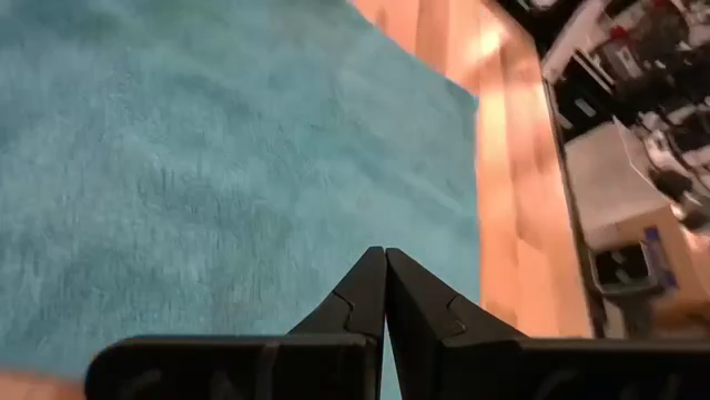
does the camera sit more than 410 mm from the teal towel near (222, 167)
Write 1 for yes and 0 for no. 0
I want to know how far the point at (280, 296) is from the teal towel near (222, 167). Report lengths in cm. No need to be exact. Roughly 7 cm.
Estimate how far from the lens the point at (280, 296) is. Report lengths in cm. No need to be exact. It's roughly 17 cm from the lens.
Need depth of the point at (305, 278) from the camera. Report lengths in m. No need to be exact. That's 0.18 m.
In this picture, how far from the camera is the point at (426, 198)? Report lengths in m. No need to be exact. Somewhere near 0.25 m.
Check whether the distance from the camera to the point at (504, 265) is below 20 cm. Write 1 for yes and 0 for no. 0
